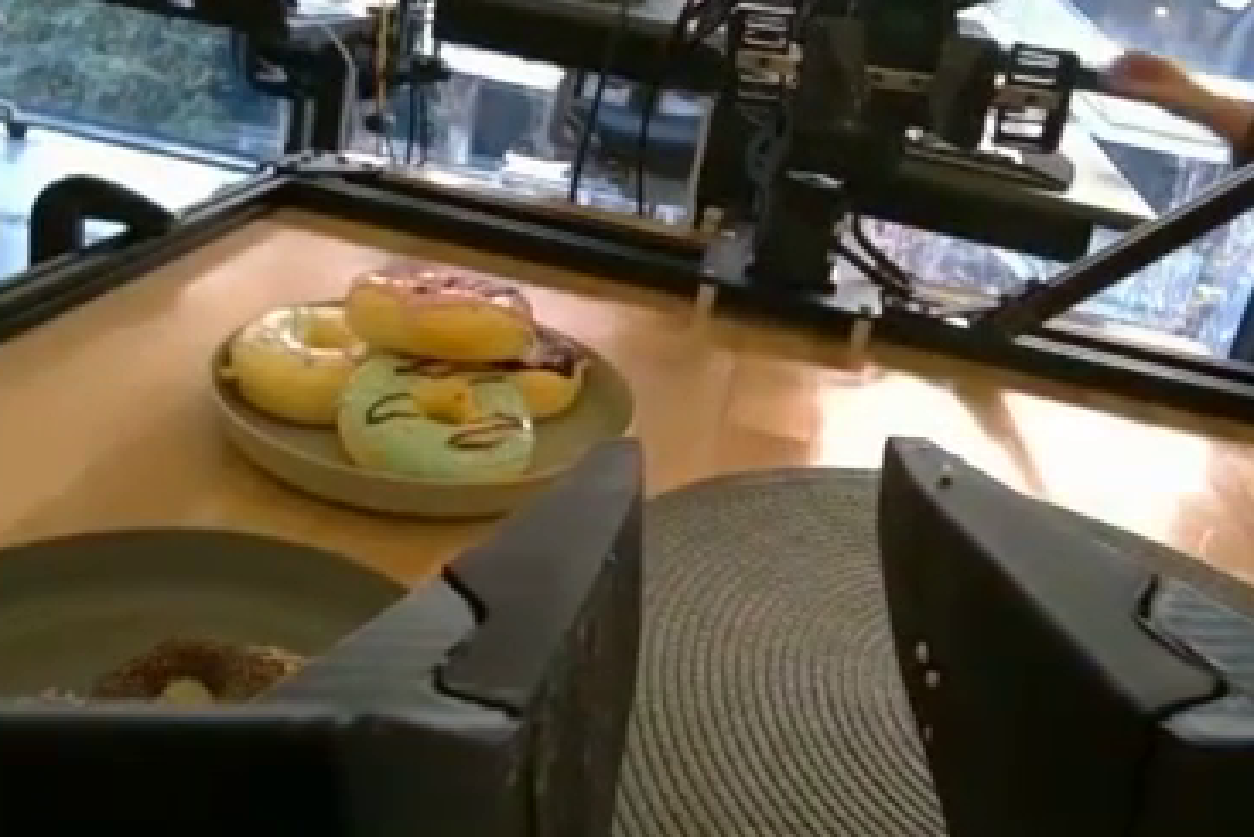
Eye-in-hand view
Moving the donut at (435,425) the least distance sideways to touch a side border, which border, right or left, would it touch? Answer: Left.
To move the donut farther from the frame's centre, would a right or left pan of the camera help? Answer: Right.
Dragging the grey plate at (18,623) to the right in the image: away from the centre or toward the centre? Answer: Toward the centre.
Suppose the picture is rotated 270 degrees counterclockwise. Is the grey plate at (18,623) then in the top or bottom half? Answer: Top.
